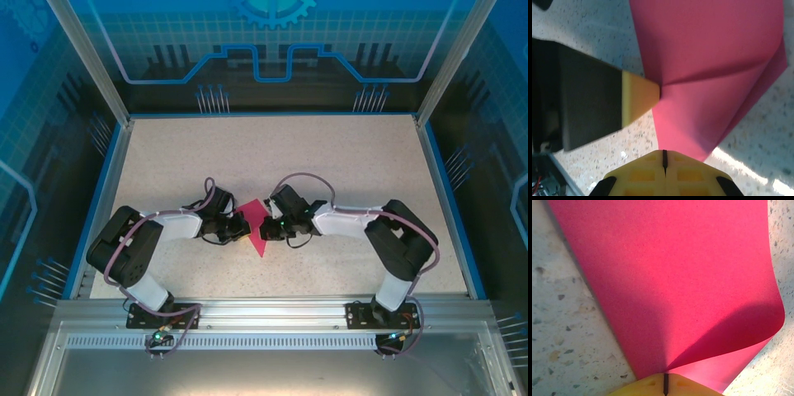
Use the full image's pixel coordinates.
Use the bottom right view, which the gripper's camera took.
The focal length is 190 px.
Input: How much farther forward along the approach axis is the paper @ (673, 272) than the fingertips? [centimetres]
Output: Approx. 0.7 centimetres.
